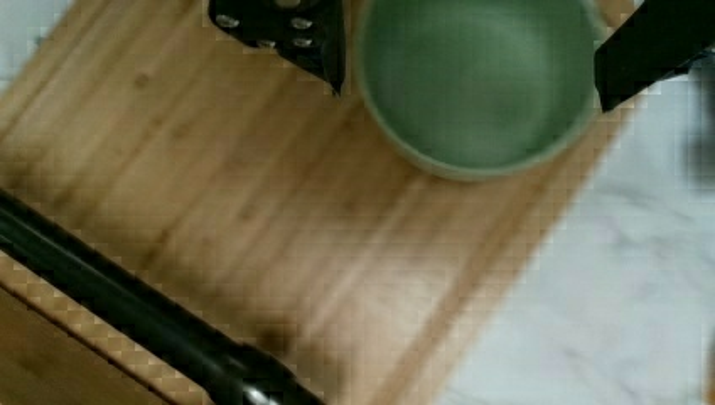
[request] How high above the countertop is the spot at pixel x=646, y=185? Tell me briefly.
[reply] Its height is 0.0 centimetres.
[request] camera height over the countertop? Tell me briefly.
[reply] It's 30.5 centimetres up.
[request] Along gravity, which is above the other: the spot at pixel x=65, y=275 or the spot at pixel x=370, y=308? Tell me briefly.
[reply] The spot at pixel x=65, y=275 is higher.
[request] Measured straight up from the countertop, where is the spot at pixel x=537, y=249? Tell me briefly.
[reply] Its height is 1.6 centimetres.
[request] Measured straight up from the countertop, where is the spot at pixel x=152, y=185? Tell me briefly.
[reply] Its height is 1.8 centimetres.
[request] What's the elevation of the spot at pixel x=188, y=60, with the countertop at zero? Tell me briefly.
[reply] Its height is 1.6 centimetres.
